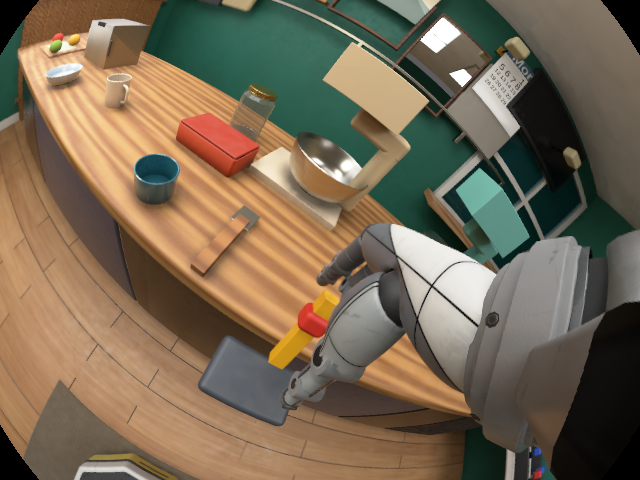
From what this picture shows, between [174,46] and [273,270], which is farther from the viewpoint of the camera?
[174,46]

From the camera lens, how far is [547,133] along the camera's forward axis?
1.202 metres

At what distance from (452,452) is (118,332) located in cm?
300.5

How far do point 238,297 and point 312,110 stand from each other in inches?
85.64

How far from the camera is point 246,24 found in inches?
59.11

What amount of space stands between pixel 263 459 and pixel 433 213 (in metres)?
2.676

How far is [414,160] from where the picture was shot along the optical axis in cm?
204.4

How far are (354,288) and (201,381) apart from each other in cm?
27.8

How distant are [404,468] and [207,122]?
2388mm

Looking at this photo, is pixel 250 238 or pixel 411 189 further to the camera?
pixel 411 189

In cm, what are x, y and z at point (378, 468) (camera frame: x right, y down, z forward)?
(41.2, 161.1, 93.3)

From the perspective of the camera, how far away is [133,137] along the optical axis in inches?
15.84

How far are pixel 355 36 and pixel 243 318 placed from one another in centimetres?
221.9

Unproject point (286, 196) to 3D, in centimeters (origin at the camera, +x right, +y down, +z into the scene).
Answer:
(-9.4, -12.3, 61.5)

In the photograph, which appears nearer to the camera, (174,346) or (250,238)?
(250,238)

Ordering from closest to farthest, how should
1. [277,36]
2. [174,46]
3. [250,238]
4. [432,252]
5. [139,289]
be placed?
[432,252]
[250,238]
[139,289]
[277,36]
[174,46]

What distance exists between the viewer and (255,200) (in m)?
0.543

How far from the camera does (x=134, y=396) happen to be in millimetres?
594

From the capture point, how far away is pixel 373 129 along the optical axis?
0.545 meters

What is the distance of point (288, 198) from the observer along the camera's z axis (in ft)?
2.026

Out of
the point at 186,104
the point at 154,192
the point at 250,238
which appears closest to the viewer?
the point at 154,192

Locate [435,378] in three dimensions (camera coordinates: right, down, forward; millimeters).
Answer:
(349, 418, 519)

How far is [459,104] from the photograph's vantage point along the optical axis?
1469 millimetres
